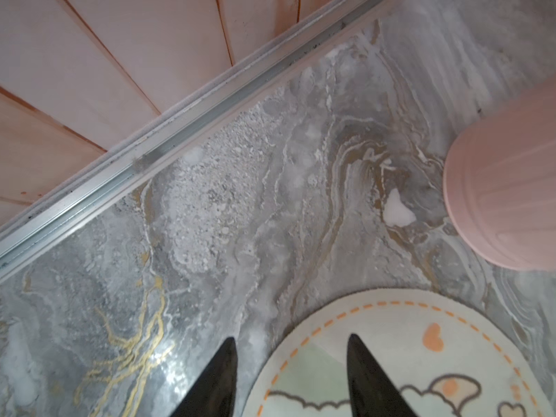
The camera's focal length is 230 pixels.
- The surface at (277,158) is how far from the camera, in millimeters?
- Its depth is about 139 mm.
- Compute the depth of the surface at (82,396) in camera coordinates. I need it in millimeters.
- The camera is 125 mm from the surface at (82,396).
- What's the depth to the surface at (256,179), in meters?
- 0.138 m from the camera.
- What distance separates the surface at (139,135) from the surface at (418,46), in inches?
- 7.2 in
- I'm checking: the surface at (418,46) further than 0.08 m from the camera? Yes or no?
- Yes
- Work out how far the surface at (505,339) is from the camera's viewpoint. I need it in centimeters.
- That's 12.2 cm.
